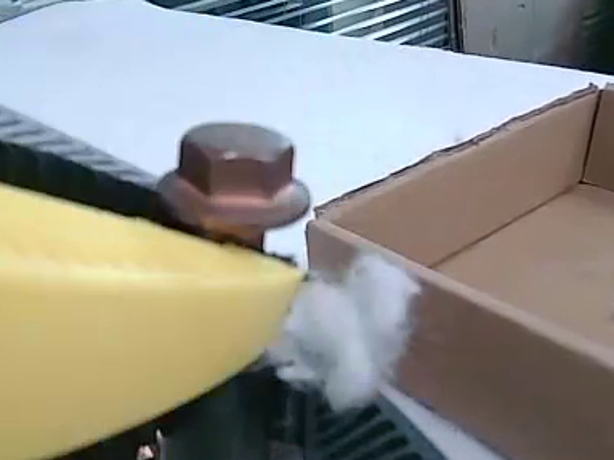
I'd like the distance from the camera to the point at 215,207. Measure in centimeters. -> 9.0 centimeters from the camera.
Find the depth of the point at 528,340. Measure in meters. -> Its depth is about 0.165 meters.
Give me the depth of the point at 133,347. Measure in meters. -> 0.068 meters from the camera.
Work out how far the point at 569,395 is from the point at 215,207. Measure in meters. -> About 0.107 meters apart.
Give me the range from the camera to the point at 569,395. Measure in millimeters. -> About 163 millimeters from the camera.
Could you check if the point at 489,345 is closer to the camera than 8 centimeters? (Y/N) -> N
